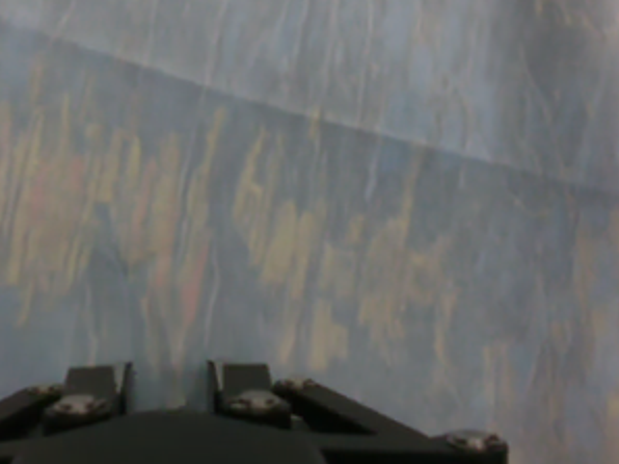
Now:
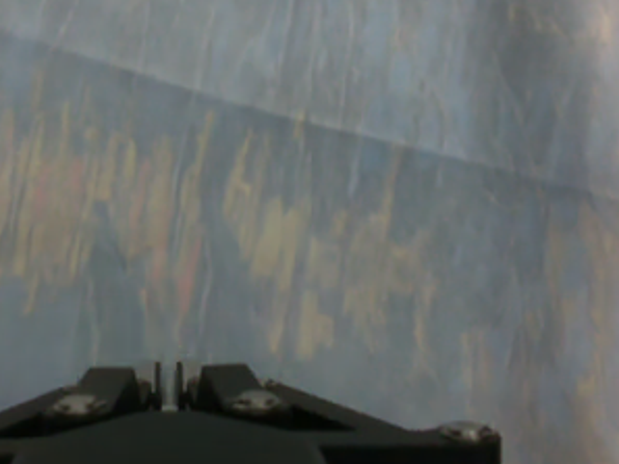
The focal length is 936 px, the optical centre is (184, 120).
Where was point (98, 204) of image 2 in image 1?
[100, 206]
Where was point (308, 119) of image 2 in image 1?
[324, 117]
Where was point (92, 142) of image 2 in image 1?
[94, 139]
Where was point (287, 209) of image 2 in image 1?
[301, 212]
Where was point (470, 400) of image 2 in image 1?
[492, 417]
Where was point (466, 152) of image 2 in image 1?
[490, 154]
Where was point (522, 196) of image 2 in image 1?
[549, 200]
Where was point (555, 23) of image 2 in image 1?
[584, 18]
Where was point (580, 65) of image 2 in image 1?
[610, 62]
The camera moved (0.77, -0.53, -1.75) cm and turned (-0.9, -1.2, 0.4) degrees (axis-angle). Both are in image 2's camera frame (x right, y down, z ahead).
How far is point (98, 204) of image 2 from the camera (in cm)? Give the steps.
Same point in image 1: (100, 206)
Lens distortion: small
With the camera's turn undone = (100, 206) rotated by (0.9, 1.2, -0.4) degrees = (120, 192)
Shift in x = 120 − 98 = 22 px
Pixels from centre = 120 − 184 = -64 px
Depth = (focal length × move right − pixels from centre × move ahead) / shift = (936 × 0.77 − (-64) × (-1.75)) / 22 = (720.72 − 112) / 22 = 608.72 / 22 = 27.7 cm
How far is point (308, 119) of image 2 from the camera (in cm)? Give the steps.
Same point in image 1: (324, 117)
Lens distortion: small
With the camera's turn undone = (324, 117) rotated by (0.9, 1.2, -0.4) degrees = (344, 101)
Shift in x = 344 − 308 = 36 px
Pixels from centre = 344 − 184 = 160 px
Depth = (focal length × move right − pixels from centre × move ahead) / shift = (936 × 0.77 − 160 × (-1.75)) / 36 = (720.72 − (-280)) / 36 = 1000.72 / 36 = 27.8 cm
